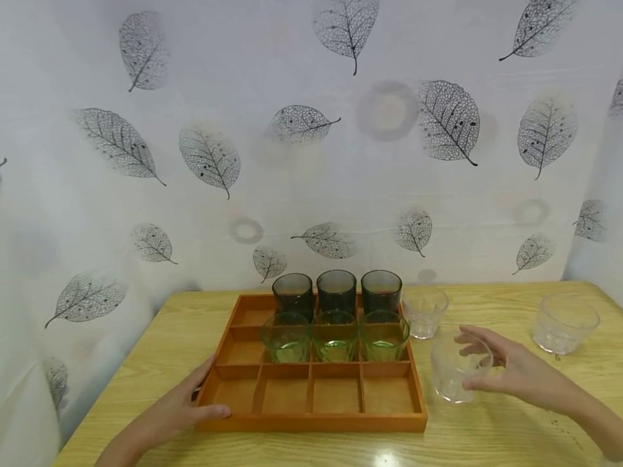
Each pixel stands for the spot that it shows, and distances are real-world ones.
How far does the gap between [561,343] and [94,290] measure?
2.788 ft

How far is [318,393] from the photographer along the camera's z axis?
0.506 meters

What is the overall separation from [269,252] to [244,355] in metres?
0.237

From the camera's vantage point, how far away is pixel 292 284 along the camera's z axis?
0.624m

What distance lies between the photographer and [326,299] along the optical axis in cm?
60.1

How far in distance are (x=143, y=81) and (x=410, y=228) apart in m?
0.543

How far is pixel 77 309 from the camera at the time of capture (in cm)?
56.7

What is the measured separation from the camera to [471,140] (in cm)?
51.3

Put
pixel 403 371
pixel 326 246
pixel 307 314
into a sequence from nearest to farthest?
pixel 403 371 < pixel 307 314 < pixel 326 246

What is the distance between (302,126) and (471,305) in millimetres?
540

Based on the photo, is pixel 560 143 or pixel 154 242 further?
pixel 154 242

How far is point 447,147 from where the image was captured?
1.710ft

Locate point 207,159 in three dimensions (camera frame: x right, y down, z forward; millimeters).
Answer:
(-187, -148, 565)

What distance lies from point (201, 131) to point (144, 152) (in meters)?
0.132

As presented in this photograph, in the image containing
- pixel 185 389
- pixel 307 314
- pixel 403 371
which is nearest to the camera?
pixel 185 389

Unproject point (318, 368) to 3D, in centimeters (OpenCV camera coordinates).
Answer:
(1.2, 25.4, 52.0)

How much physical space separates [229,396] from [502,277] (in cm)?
61.4

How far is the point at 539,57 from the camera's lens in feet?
1.445

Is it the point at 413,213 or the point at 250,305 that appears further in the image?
the point at 250,305

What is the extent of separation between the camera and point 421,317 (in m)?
0.614

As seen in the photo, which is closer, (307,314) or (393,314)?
(393,314)

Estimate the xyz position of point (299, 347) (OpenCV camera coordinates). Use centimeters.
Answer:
(-1.9, 21.3, 52.0)

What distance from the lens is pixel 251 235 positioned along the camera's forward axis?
0.667 meters
